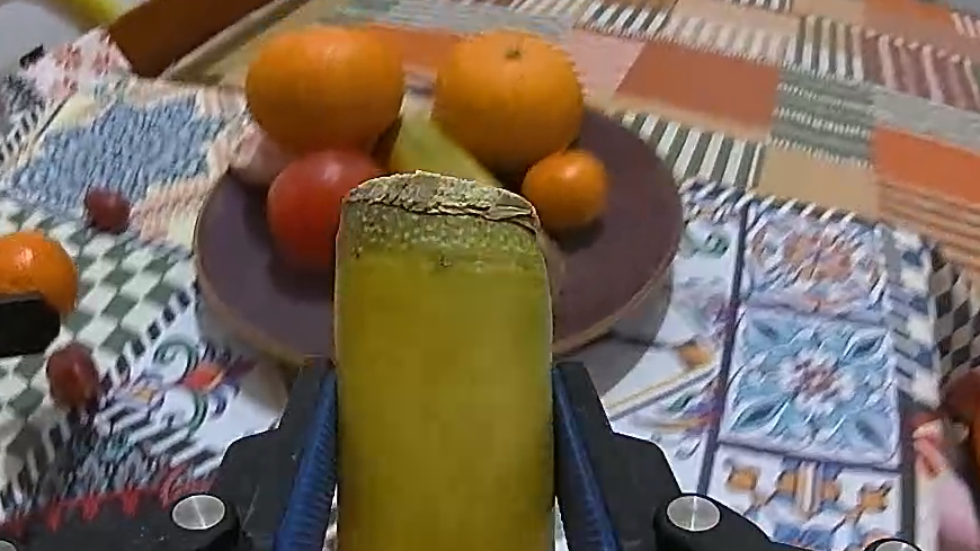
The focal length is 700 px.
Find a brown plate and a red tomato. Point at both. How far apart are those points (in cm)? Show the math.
Brown plate: at (616, 261), depth ~ 24.7 cm
Red tomato: at (310, 190), depth ~ 24.6 cm
Gap across the image ~ 11.3 cm
Depth gap = 24.7 - 24.6 = 0.1 cm
Distance = sqrt(gap across the image**2 + depth gap**2) = sqrt(11.3**2 + 0.1**2) = 11.3 cm
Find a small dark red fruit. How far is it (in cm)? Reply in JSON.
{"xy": [72, 373], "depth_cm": 22.4}
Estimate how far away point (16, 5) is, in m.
1.220
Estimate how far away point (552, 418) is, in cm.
10.7
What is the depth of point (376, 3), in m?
1.051
